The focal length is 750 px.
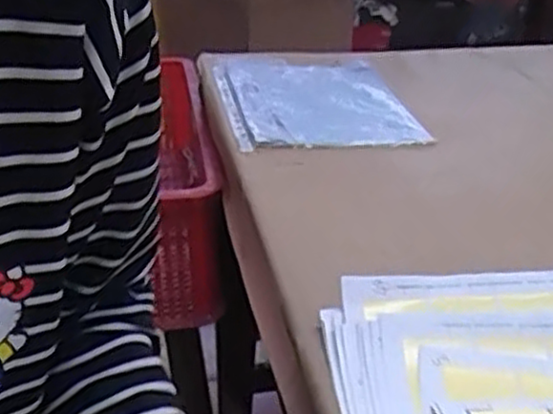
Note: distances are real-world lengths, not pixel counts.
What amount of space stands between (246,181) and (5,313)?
42.6 cm

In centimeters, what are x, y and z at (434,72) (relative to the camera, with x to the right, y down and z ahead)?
(22.7, -19.5, 107.7)

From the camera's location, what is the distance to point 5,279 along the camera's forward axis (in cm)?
30.8

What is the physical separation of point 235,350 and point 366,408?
91.7 cm

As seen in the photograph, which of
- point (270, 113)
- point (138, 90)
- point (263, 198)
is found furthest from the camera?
point (270, 113)

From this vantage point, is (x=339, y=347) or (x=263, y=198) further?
(x=263, y=198)

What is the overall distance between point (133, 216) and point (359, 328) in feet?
0.60

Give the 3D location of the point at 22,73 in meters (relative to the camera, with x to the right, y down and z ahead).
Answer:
(-0.092, -0.048, 0.274)

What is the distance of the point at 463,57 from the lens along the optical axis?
1102 mm

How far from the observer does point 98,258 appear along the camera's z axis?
0.40 metres

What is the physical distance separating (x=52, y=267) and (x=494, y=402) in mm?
271

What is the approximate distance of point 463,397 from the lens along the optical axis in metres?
0.45

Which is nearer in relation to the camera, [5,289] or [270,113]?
[5,289]

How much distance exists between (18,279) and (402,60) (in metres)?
0.87

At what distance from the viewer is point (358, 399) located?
0.46 metres

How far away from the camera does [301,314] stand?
1.767 ft

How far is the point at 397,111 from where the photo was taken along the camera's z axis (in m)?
0.91

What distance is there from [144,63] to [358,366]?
0.797ft

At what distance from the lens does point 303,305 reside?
54.3cm

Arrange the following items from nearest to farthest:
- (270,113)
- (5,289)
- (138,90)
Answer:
(5,289), (138,90), (270,113)

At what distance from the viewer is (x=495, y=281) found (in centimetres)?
53.3

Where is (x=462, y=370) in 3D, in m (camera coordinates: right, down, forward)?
(0.116, 0.102, 0.467)

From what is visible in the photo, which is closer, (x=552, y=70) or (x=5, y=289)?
(x=5, y=289)
